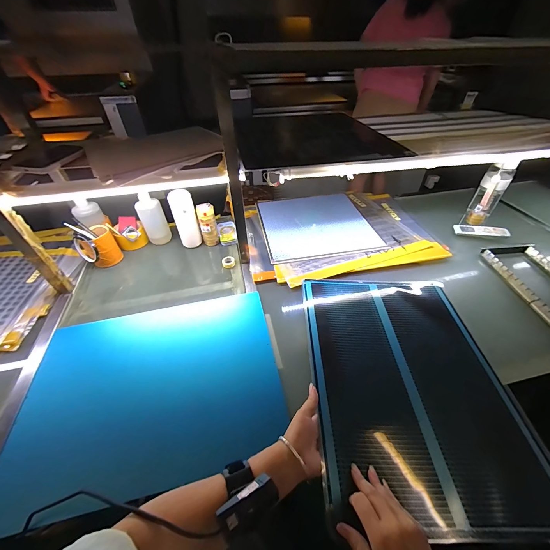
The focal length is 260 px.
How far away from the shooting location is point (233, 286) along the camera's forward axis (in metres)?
0.725

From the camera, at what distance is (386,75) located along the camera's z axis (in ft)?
4.457

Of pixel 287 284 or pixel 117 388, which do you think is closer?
pixel 117 388

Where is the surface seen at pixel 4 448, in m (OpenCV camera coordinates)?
(-0.459, 0.294, 0.449)

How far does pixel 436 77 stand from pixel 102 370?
1.959 meters

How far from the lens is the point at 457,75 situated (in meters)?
1.584

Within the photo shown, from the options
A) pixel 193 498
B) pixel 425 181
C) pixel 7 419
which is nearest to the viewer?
pixel 193 498

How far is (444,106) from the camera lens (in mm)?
1669

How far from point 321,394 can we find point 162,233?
0.672 metres

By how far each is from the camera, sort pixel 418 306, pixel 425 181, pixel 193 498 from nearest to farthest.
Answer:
1. pixel 193 498
2. pixel 418 306
3. pixel 425 181

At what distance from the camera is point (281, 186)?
1.667 metres

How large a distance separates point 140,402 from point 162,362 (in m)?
0.089

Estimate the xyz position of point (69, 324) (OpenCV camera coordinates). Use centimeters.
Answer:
(-48.9, 11.8, 63.0)

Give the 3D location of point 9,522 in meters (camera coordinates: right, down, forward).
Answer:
(-0.404, 0.377, 0.404)

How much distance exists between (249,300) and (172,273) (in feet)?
0.979

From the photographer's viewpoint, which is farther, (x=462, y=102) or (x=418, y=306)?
(x=462, y=102)

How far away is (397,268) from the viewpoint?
2.505 ft

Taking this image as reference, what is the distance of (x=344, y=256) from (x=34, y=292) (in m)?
0.832

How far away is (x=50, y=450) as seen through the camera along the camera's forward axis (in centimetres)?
47.6

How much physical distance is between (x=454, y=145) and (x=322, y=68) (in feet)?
5.567

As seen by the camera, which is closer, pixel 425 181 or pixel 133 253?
pixel 133 253

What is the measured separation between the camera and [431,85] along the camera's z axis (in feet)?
4.657

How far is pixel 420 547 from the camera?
11.46 inches
